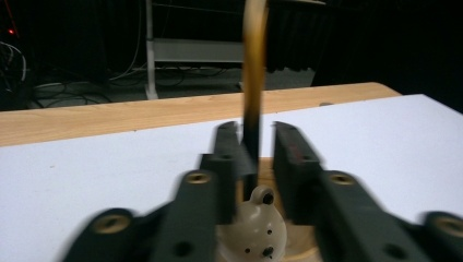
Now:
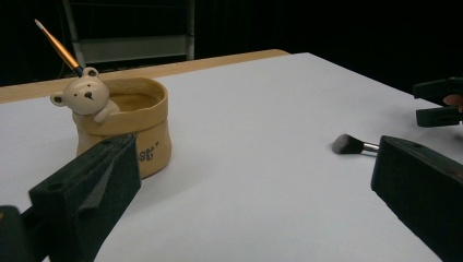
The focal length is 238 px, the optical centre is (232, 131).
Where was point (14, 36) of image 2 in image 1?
[100, 31]
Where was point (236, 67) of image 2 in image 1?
[343, 109]
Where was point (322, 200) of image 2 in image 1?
out of view
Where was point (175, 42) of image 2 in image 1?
[241, 48]
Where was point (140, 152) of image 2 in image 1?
out of view
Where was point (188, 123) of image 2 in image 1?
hidden
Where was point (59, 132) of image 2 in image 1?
[152, 194]
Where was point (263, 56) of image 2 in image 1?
[365, 91]
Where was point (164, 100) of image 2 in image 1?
hidden
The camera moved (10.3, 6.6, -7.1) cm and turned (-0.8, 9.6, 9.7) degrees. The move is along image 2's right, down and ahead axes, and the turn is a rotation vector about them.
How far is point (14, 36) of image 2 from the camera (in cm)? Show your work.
Match in image 1: (100, 31)
Lens distortion: small
With the camera's turn undone = (100, 31) rotated by (0.8, -9.6, -9.7) degrees = (23, 45)
Shift in x = 23 - 14 = 9 px, too small to triangulate
Depth ~ 115.1 cm
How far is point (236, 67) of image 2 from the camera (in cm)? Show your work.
Match in image 1: (343, 109)
Lens distortion: small
With the camera's turn undone = (343, 109) rotated by (0.8, -9.6, -9.7) degrees = (293, 93)
Shift in x = 293 - 236 = 57 px
Pixels from centre = 293 - 232 = 61 px
Depth = (focal length * move right - pixels from centre * move ahead) / shift = (238 * 10.3 - 61 * (-7.1)) / 57 = (2451.4 - (-433.1)) / 57 = 2884.5 / 57 = 50.6 cm
